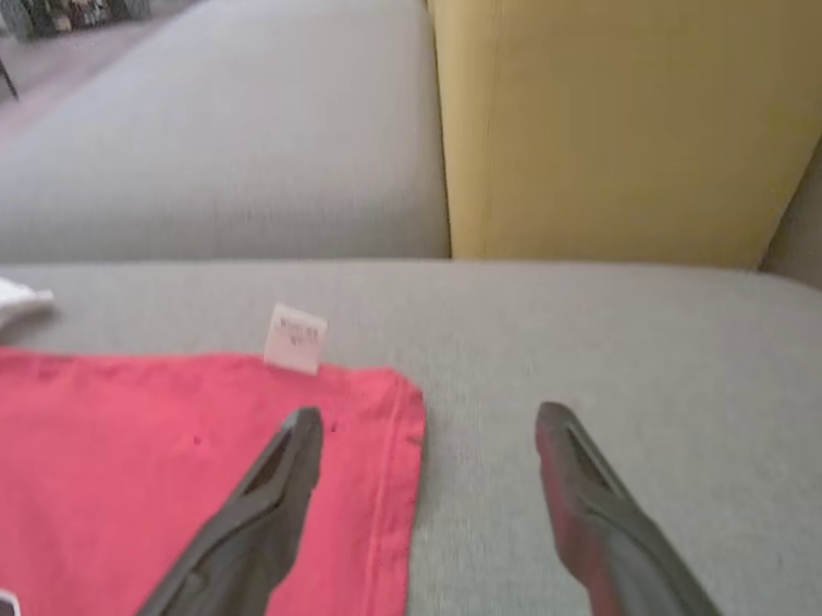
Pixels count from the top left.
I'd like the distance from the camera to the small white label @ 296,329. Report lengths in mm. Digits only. 250
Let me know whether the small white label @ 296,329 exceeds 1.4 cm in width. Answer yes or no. yes
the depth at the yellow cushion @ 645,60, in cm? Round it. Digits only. 39
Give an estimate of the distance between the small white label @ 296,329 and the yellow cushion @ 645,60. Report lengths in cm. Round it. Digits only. 34
